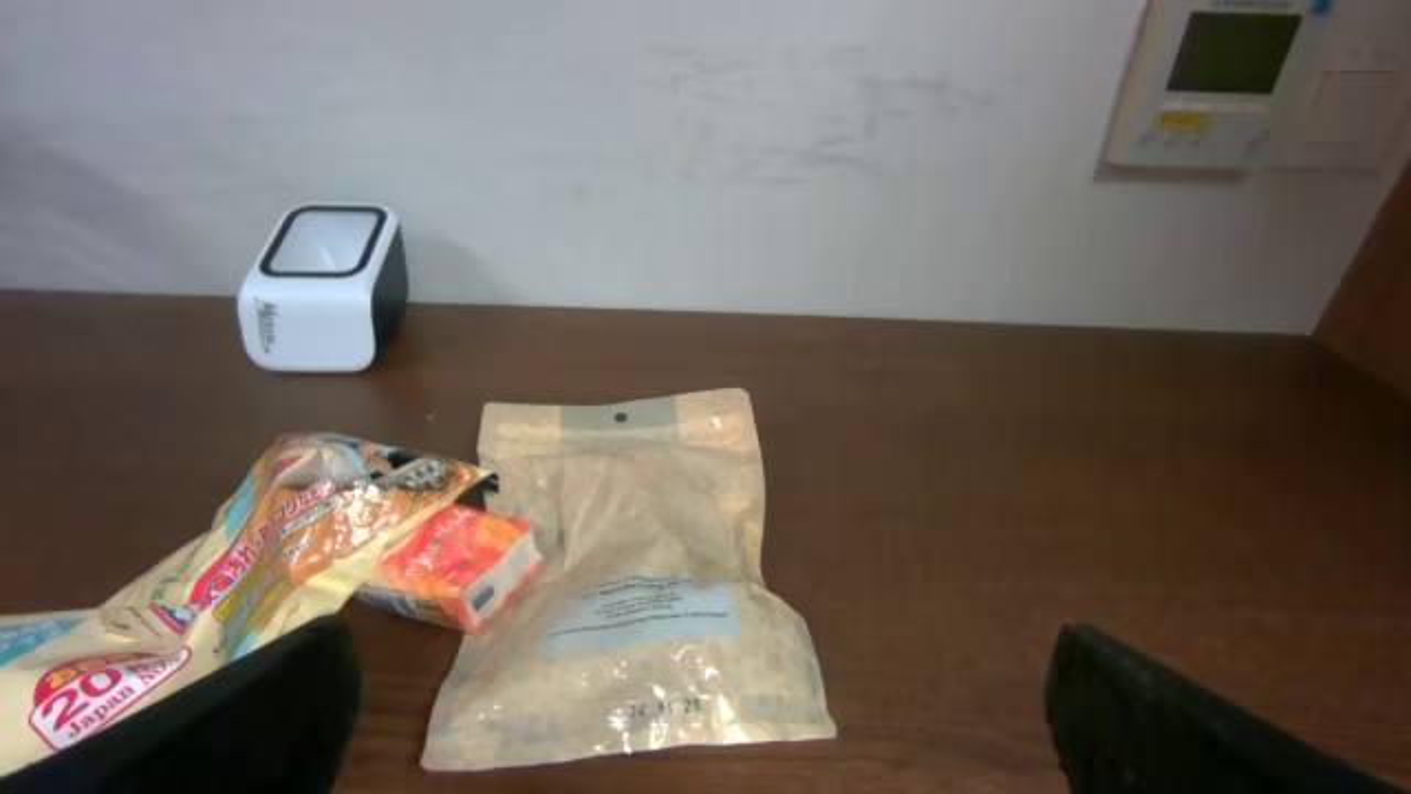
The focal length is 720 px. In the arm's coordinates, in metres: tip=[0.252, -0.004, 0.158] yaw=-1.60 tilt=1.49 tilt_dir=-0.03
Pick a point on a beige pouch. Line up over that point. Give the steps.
Beige pouch: at (644, 653)
Going straight down, the gripper lands: below the picture
Gap right in the picture ~ -0.016 m
Gap up in the picture ~ 0.119 m
Picture right, in the arm's axes = (cos(yaw), sin(yaw)) = (cos(-1.60), sin(-1.60)) = (-0.029, -1.000)
Picture up, in the arm's axes = (-sin(yaw), cos(yaw)) = (1.000, -0.029)
Move = gap right * picture right + gap up * picture up = -0.016 * (-0.029, -1.000) + 0.119 * (1.000, -0.029) = (0.119, 0.013) m
New position = tip + move = (0.252, -0.004) + (0.119, 0.013) = (0.371, 0.009) m
Distance to move = sqrt(0.119**2 + 0.013**2) = 0.120 m
Already lined up (within 0.02 m)? 0.120 >= 0.02, so no
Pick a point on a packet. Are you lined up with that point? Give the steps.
Packet: at (464, 561)
Going straight down, the gripper lands: below the picture
Gap right in the picture ~ -0.096 m
Gap up in the picture ~ 0.160 m
Picture right, in the arm's axes = (cos(yaw), sin(yaw)) = (cos(-1.60), sin(-1.60)) = (-0.029, -1.000)
Picture up, in the arm's axes = (-sin(yaw), cos(yaw)) = (1.000, -0.029)
Move = gap right * picture right + gap up * picture up = -0.096 * (-0.029, -1.000) + 0.160 * (1.000, -0.029) = (0.163, 0.091) m
New position = tip + move = (0.252, -0.004) + (0.163, 0.091) = (0.415, 0.087) m
Distance to move = sqrt(0.163**2 + 0.091**2) = 0.187 m
Lined up (within 0.02 m)? 0.187 >= 0.02, so no
